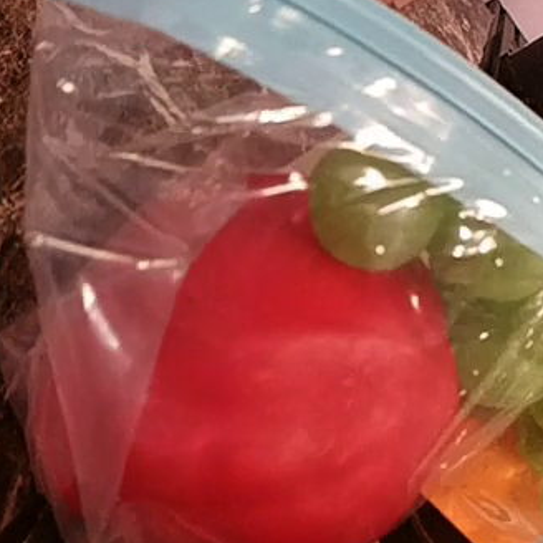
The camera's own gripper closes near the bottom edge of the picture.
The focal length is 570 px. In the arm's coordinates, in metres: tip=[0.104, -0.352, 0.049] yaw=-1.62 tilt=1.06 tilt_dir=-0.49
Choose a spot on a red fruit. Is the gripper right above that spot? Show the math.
Red fruit: pixel (292, 408)
Going straight down, the gripper lands at: (227, 520)
Offset right in the picture ≈ -0.015 m (measured parallel to the ground, though from here the point appears right of the landing spot)
Offset up in the picture ≈ 0.015 m
Picture right, in the arm's axes = (cos(yaw), sin(yaw)) = (cos(-1.62), sin(-1.62)) = (-0.049, -0.999)
Picture up, in the arm's axes = (-sin(yaw), cos(yaw)) = (0.999, -0.049)
Move = offset right · picture right + offset up · picture up = -0.015 · (-0.049, -0.999) + 0.015 · (0.999, -0.049) = (0.016, 0.014) m
Target = tip + move = (0.104, -0.352) + (0.016, 0.014) = (0.120, -0.338) m
Length of the move = √(0.016² + 0.014²) = 0.021 m
Lined up (within 0.02 m)? 0.021 ≥ 0.02, so no
